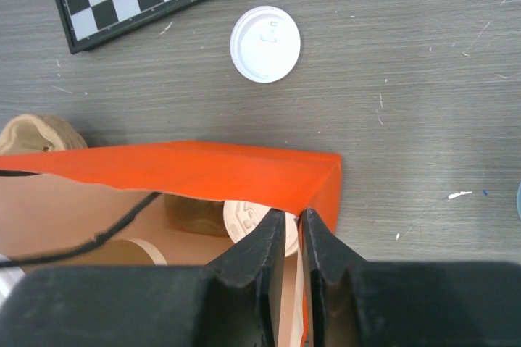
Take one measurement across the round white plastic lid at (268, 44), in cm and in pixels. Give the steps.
Real size ≈ 9.0 cm
Endpoints: (230, 44), (300, 44)
Size in the image = 300 - 230 = 70 px
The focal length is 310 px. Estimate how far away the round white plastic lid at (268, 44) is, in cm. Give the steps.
Distance = focal length · real size / size in the image = 310 · 9.0 / 70 = 39.9 cm
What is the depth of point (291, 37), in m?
0.394
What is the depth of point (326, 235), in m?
0.107
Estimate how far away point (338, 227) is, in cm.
40.6
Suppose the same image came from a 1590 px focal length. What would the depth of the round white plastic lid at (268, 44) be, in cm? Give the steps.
Distance = focal length · real size / size in the image = 1590 · 9.0 / 70 = 204.4 cm
